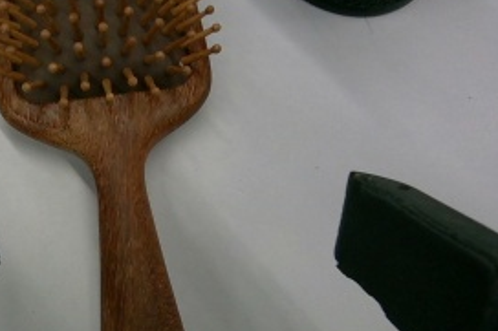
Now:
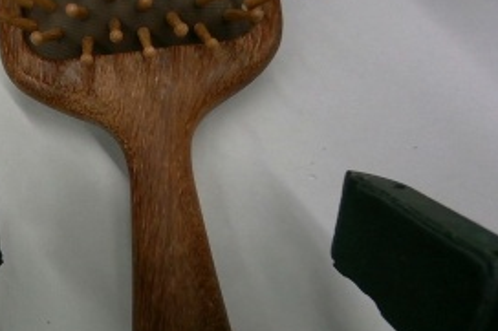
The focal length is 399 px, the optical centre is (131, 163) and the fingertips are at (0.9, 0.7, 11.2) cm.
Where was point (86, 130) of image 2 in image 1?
[63, 157]
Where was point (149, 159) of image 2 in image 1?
[111, 177]
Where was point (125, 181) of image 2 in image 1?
[94, 196]
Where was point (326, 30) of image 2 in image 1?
[247, 80]
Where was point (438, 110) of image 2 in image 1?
[333, 140]
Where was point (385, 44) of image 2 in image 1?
[291, 91]
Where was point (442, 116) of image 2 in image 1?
[336, 144]
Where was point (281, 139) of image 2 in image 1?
[215, 162]
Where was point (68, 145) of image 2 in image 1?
[48, 170]
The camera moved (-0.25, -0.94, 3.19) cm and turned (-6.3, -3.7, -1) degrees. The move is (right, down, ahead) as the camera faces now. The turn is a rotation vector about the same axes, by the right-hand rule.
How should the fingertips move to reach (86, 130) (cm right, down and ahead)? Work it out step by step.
In image 1: (63, 157)
Lens distortion: small
Corrected for the turn = (63, 157) rotated by (6.3, 3.7, 1) degrees = (89, 112)
Disparity in y = 112 − 130 = -18 px
Pixels from centre = 112 − 163 = -51 px
Depth = (focal length × move down − pixels from centre × move ahead) / disparity = (399 × (-0.94) − (-51) × 3.19) / (-18) = (-375.06 − (-162.69)) / (-18) = -212.37 / (-18) = 11.8 cm
Right of the camera = (x − centre x) × depth / focal length = (86 − 131) × 11.8 / 399 = -1.3 cm
Down from the camera = (y − centre y) × depth / focal length = (130 − 163) × 11.8 / 399 = -1.0 cm
Offset = (right, down, depth) − fingertips = (-1.3, -1.0, 11.8) − (0.9, 0.7, 11.2) = (-2.2, -1.7, 0.6) cm
Would closing now pinch that exact spot? maybe
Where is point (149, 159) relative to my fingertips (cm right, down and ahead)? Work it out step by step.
In image 1: (111, 177)
Lens distortion: small
Corrected for the turn = (111, 177) rotated by (6.3, 3.7, 1) degrees = (137, 133)
Disparity in y = 133 − 159 = -26 px
Pixels from centre = 133 − 163 = -30 px
Depth = (focal length × move down − pixels from centre × move ahead) / disparity = (399 × (-0.94) − (-30) × 3.19) / (-26) = (-375.06 − (-95.7)) / (-26) = -279.36 / (-26) = 10.7 cm
Right of the camera = (x − centre x) × depth / focal length = (149 − 131) × 10.7 / 399 = 0.5 cm
Down from the camera = (y − centre y) × depth / focal length = (159 − 163) × 10.7 / 399 = -0.1 cm
Offset = (right, down, depth) − fingertips = (0.5, -0.1, 10.7) − (0.9, 0.7, 11.2) = (-0.4, -0.8, -0.5) cm
Would closing now pinch that exact spot? yes
